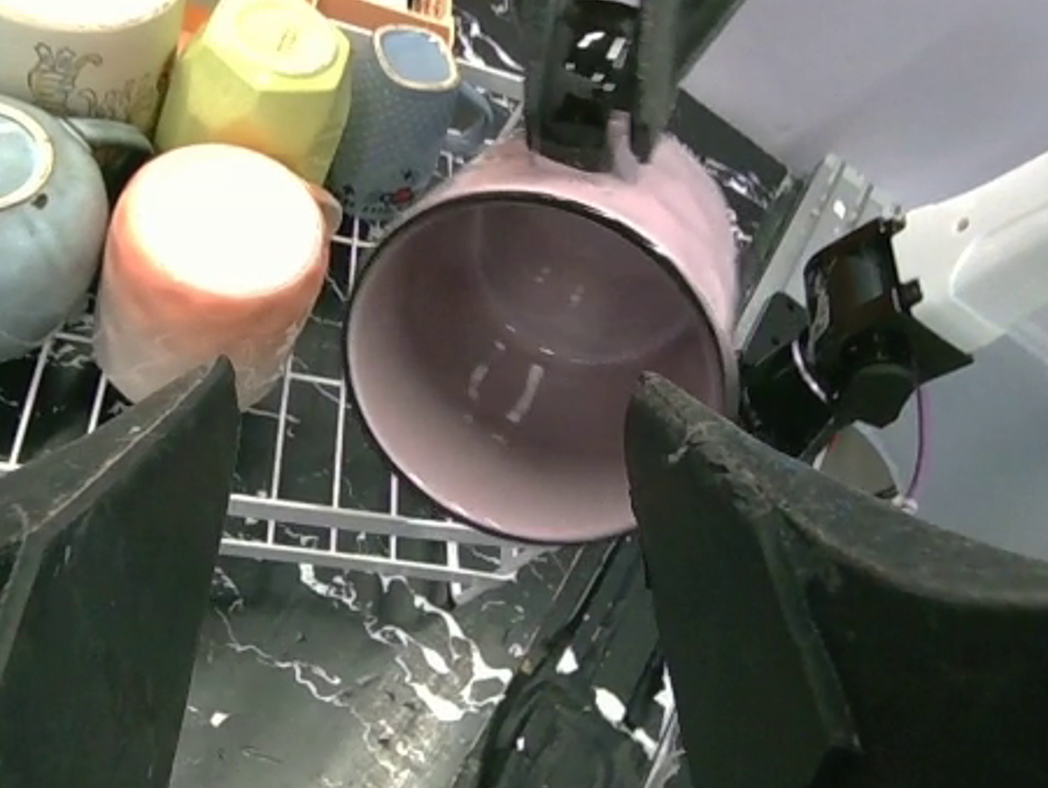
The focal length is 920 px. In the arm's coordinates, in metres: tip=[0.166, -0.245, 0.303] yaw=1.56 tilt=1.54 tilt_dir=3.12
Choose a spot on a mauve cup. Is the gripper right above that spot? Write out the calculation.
Mauve cup: at (539, 283)
Spot straight below the gripper: (154, 732)
Offset right in the image ≈ 0.054 m
Offset up in the image ≈ 0.075 m
Image right, in the arm's axes = (cos(yaw), sin(yaw)) = (cos(1.56), sin(1.56)) = (0.011, 1.000)
Image up, in the arm's axes = (-sin(yaw), cos(yaw)) = (-1.000, 0.011)
Move = offset right × image right + offset up × image up = 0.054 × (0.011, 1.000) + 0.075 × (-1.000, 0.011) = (-0.074, 0.055) m
Goal = tip + move = (0.166, -0.245) + (-0.074, 0.055) = (0.092, -0.190) m
Distance to move = √((-0.074)² + 0.055²) = 0.092 m
Lined up (within 0.02 m)? 0.092 ≥ 0.02, so no
